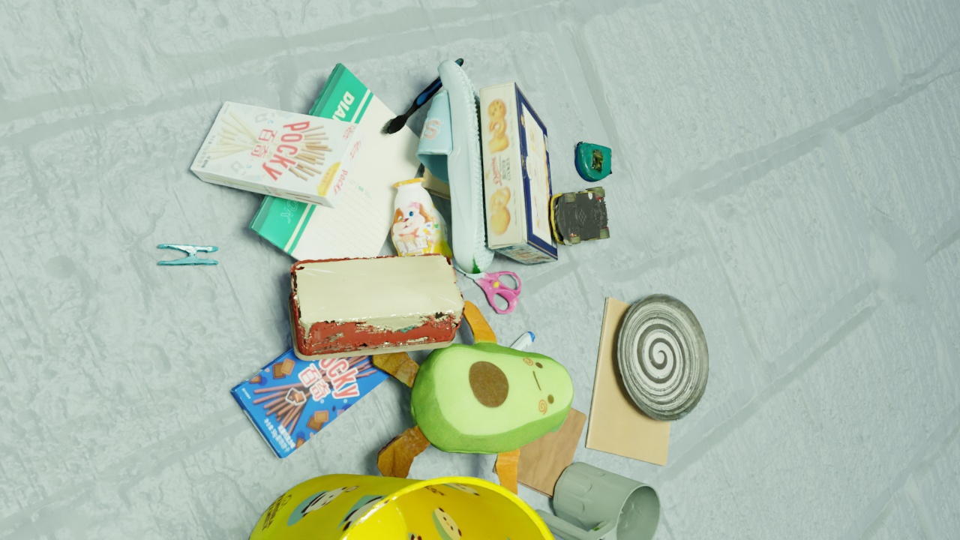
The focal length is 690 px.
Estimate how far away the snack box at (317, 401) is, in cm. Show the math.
Edge pixels: (263, 438), (369, 356)
Physical size ≈ 13.9 cm
Size in the image = √((369 − 263)² + (438 − 356)²) = 134 px
Depth = focal length × physical size / size in the image = 690 × 13.9 / 134 = 71.6 cm
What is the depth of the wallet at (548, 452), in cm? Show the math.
Edge pixels: (575, 408), (528, 487)
Physical size ≈ 11.4 cm
Size in the image = √((575 − 528)² + (487 − 408)²) = 92 px
Depth = focal length × physical size / size in the image = 690 × 11.4 / 92 = 85.5 cm
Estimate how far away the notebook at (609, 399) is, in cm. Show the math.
Edge pixels: (629, 304), (608, 453)
Physical size ≈ 21.1 cm
Size in the image = √((629 − 608)² + (453 − 304)²) = 150 px
Depth = focal length × physical size / size in the image = 690 × 21.1 / 150 = 97.1 cm
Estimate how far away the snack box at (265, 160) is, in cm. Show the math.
Edge pixels: (205, 140), (352, 167)
Physical size ≈ 14.7 cm
Size in the image = √((352 − 205)² + (167 − 140)²) = 149 px
Depth = focal length × physical size / size in the image = 690 × 14.7 / 149 = 68.1 cm
